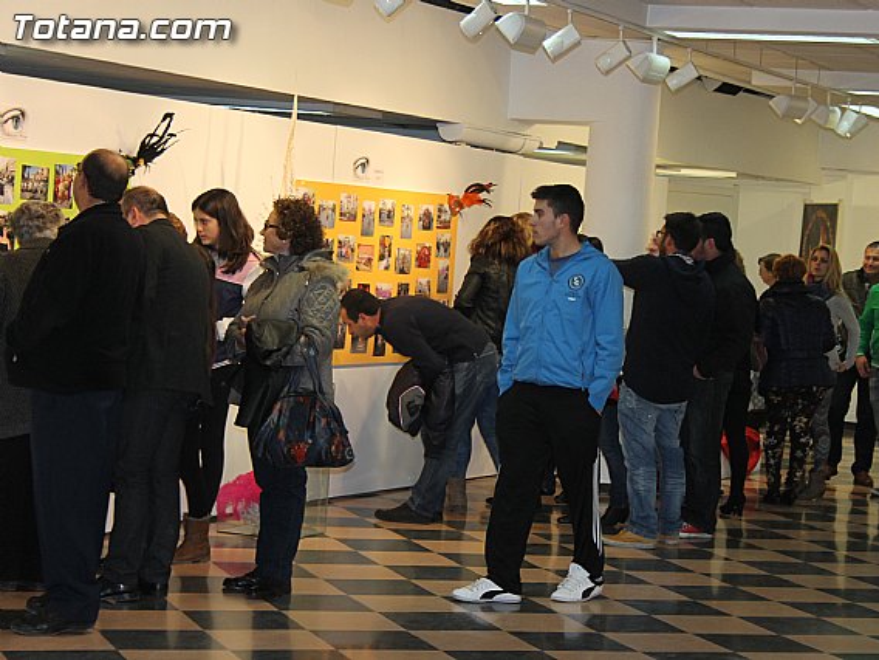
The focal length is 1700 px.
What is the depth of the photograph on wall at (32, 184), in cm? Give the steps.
Edges: (34, 164), (34, 200)
Real size ≈ 15.2 cm
Apparent size = 200 - 164 = 36 px
Distance = focal length × real size / apparent size = 1700 × 15.2 / 36 = 717.8 cm
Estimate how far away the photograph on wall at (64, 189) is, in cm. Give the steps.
Edges: (65, 164), (62, 207)
Real size ≈ 19.3 cm
Apparent size = √((65 - 62)² + (207 - 164)²) = 43 px
Distance = focal length × real size / apparent size = 1700 × 19.3 / 43 = 763.0 cm
